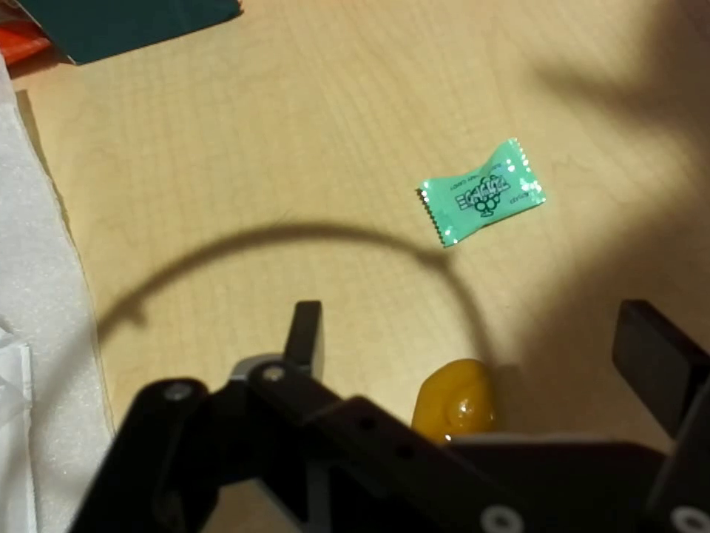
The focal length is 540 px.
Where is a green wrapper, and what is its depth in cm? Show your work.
Pixel: (482, 194)
Endpoints: (430, 217), (531, 169)
Apparent size = sqrt((531 - 430)**2 + (217 - 169)**2) = 112 px
Real size ~ 5.7 cm
Distance = focal length * real size / apparent size = 540 * 5.7 / 112 = 27.5 cm
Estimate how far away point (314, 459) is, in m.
0.095
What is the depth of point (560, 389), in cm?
24.8
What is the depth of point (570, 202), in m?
0.279
